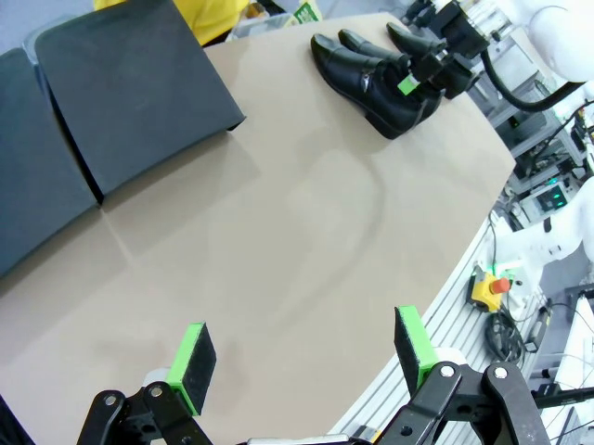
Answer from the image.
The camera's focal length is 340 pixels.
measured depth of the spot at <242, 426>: 359mm.
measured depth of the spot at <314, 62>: 625mm.
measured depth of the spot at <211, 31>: 679mm.
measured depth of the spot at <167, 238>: 404mm.
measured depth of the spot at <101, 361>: 323mm.
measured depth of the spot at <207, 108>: 408mm.
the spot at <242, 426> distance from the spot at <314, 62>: 644mm.
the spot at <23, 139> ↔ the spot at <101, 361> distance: 269mm.
